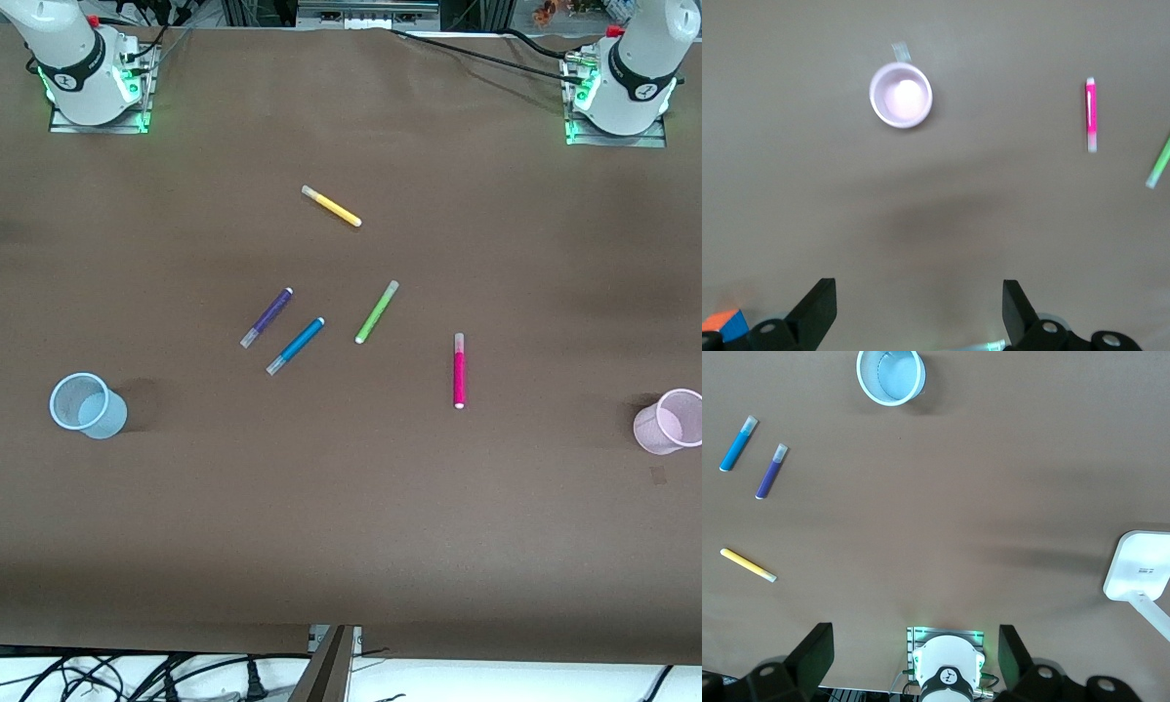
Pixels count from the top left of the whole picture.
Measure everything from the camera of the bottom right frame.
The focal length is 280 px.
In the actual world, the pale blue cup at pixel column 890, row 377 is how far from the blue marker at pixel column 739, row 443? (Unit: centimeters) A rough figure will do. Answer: 32 cm
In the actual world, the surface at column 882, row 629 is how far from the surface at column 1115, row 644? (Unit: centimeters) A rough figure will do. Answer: 59 cm
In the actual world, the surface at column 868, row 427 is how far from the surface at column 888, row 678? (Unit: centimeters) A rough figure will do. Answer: 68 cm
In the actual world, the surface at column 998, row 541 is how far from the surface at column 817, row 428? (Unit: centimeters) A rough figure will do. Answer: 42 cm
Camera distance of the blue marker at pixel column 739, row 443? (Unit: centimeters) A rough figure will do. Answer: 54 cm
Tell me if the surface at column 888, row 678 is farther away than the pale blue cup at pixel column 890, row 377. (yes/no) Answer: Yes
